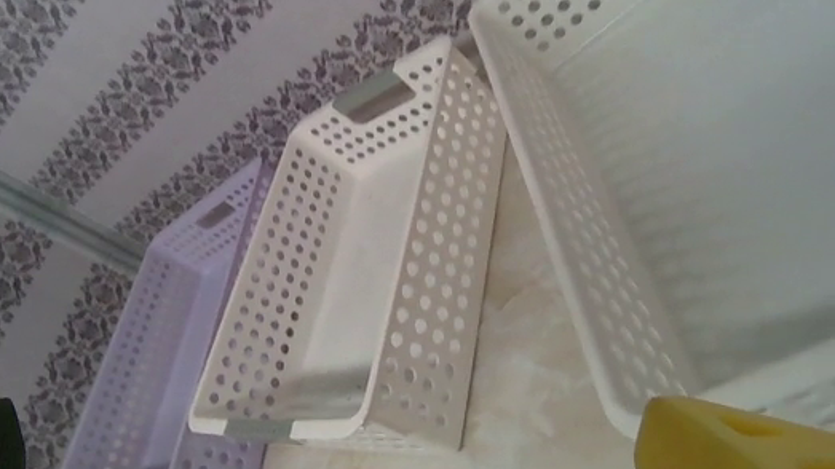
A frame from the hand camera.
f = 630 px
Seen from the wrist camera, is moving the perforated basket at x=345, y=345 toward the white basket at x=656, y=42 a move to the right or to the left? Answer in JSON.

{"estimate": "right"}

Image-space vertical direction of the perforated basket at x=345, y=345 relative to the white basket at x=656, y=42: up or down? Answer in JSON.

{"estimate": "down"}

